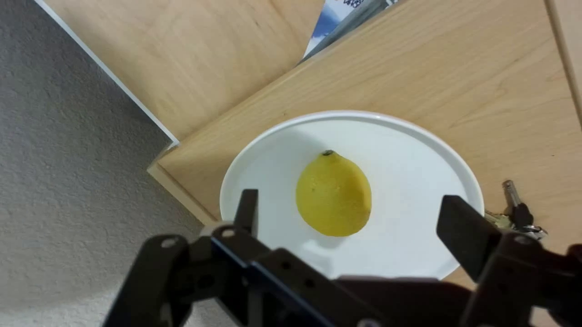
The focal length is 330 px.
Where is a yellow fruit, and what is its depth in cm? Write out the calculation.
Pixel: (333, 194)
Endpoints: (300, 175), (369, 216)
Size in the image = sqrt((369 - 300)^2 + (216 - 175)^2) = 80 px
Physical size ≈ 7.0 cm
Depth = focal length * physical size / size in the image = 330 * 7.0 / 80 = 28.9 cm
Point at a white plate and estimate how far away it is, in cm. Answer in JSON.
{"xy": [423, 176], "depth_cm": 30.9}
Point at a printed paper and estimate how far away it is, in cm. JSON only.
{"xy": [330, 23], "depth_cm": 28.6}
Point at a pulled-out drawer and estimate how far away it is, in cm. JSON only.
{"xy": [205, 58], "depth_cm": 32.6}
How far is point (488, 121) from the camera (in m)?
0.28
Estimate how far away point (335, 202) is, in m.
0.28
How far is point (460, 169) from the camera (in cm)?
28.6
